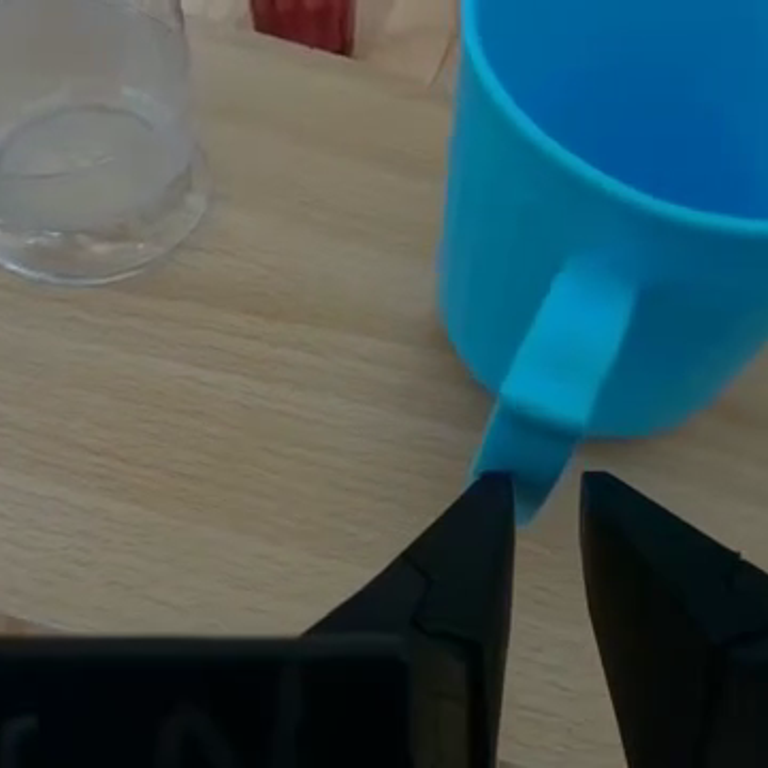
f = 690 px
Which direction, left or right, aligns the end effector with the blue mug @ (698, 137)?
Should be right.
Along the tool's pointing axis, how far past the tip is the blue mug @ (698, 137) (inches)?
That'd be 3.4in.
